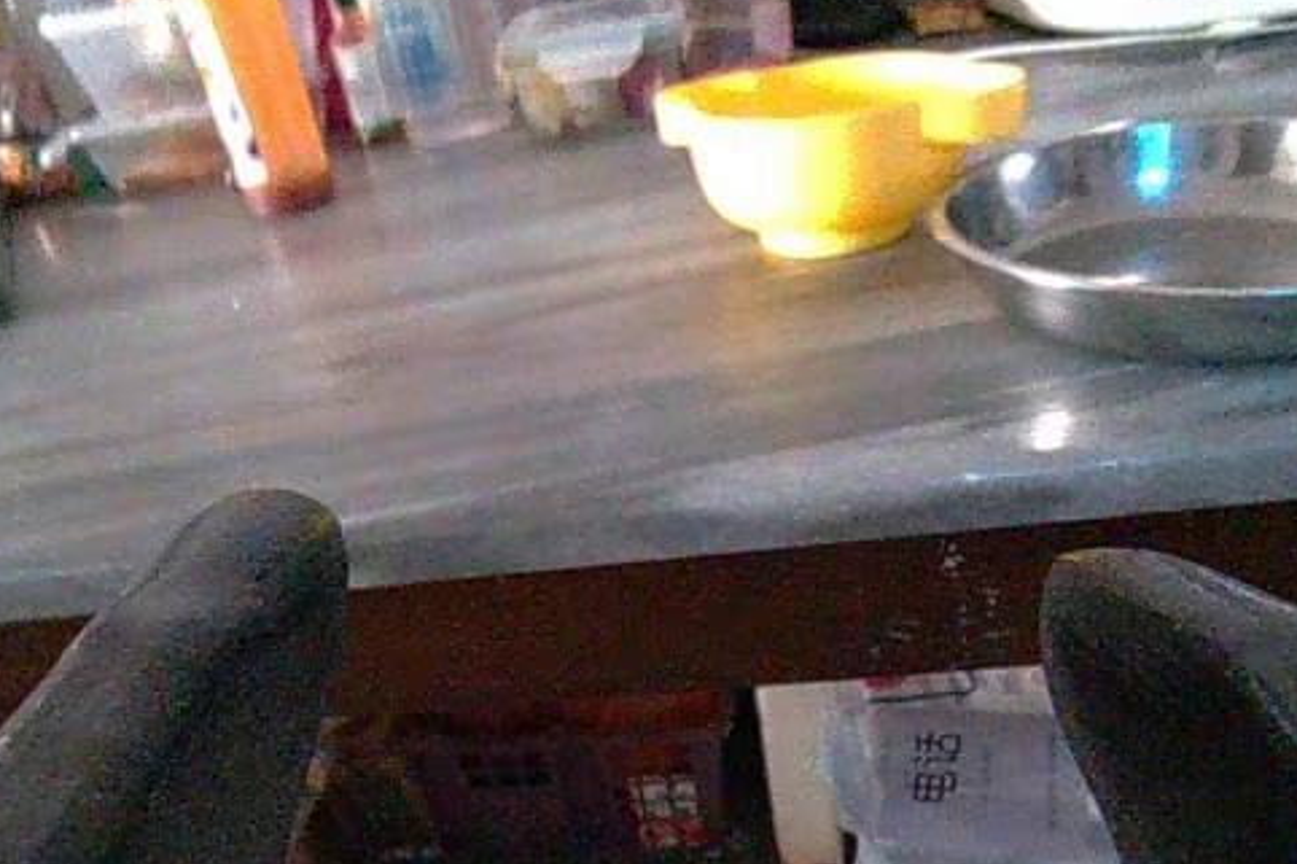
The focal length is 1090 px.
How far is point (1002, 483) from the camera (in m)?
0.266
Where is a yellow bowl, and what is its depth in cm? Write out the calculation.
Pixel: (832, 146)
Edges: (697, 179), (1023, 122)
Size in the image = sqrt((1023 - 697)^2 + (179 - 122)^2) = 331 px
Physical size: about 11.4 cm
Distance = focal length * physical size / size in the image = 1090 * 11.4 / 331 = 37.5 cm
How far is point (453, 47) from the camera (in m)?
0.690
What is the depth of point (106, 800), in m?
0.061
